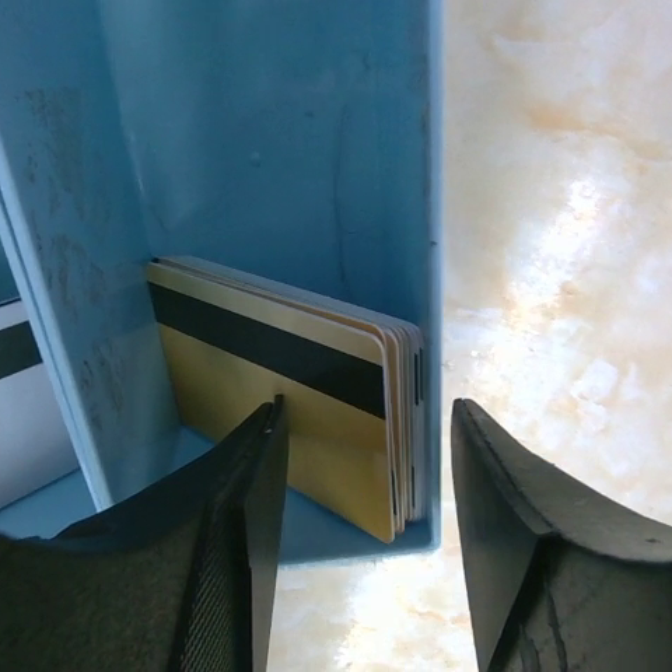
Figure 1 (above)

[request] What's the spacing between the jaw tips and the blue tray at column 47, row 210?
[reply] Around 3.3 inches.
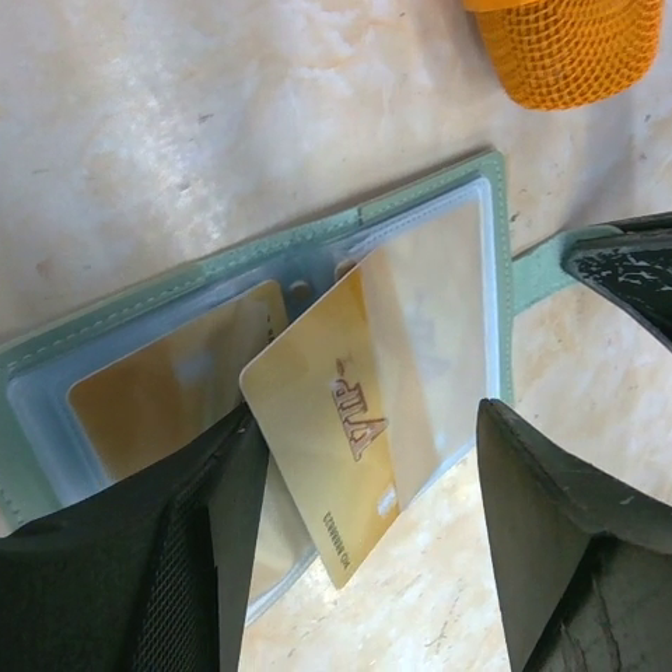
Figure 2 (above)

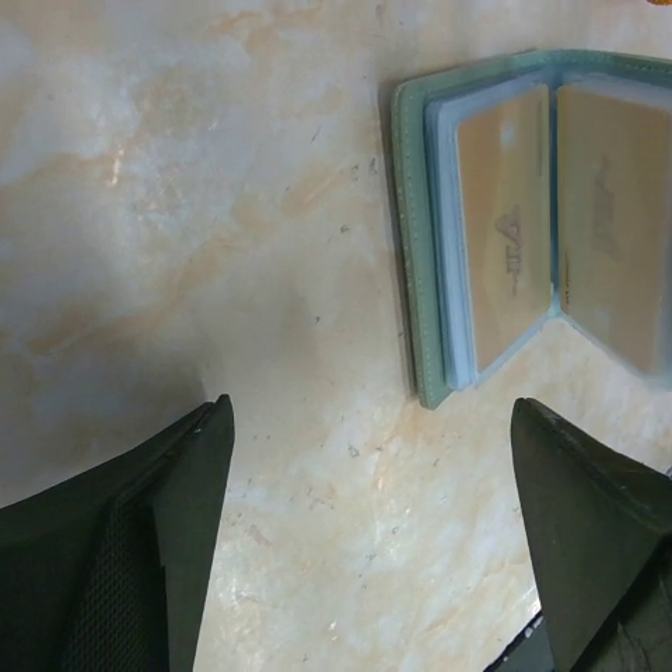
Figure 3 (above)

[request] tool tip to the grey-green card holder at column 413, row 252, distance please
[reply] Around 2.2 inches.
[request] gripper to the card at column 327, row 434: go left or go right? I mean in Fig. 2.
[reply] Left.
